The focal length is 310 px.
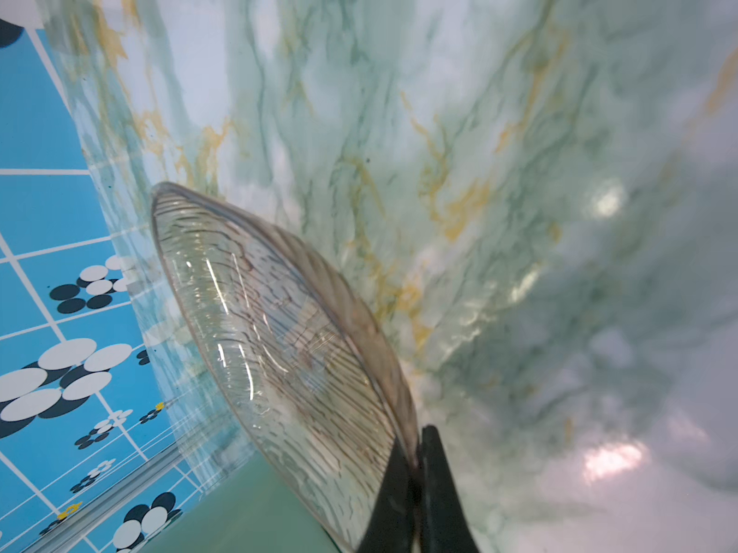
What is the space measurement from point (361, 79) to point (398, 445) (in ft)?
0.293

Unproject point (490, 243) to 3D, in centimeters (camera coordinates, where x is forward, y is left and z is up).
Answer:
(6.8, -2.8, 0.7)

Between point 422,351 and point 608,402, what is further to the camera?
point 422,351

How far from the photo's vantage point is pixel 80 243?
0.398m

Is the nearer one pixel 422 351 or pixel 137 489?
pixel 422 351

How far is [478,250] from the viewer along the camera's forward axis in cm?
7.0

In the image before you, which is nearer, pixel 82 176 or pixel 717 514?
pixel 717 514

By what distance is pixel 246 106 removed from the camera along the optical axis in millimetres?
110

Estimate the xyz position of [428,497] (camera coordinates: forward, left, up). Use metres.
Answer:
(0.069, -0.014, -0.046)

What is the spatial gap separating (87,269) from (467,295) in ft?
1.666

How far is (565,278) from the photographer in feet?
0.196

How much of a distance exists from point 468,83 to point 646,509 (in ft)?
0.321

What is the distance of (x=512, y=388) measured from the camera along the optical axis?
0.078 metres

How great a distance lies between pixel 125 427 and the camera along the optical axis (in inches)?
26.54

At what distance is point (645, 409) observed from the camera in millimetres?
58

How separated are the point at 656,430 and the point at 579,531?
0.042 metres

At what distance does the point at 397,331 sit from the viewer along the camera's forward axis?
9.9 cm
